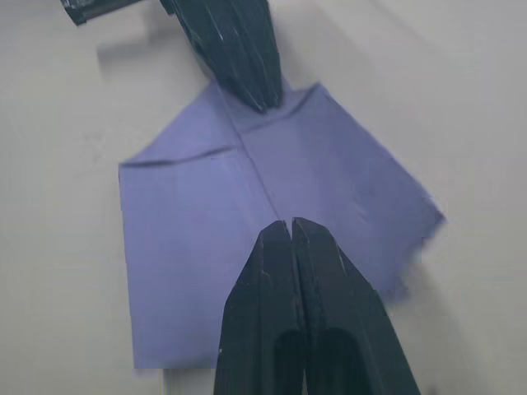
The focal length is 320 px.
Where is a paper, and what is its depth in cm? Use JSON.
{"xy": [229, 169], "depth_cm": 12.2}
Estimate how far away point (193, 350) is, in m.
0.085
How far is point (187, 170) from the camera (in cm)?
12.1
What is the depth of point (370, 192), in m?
0.110
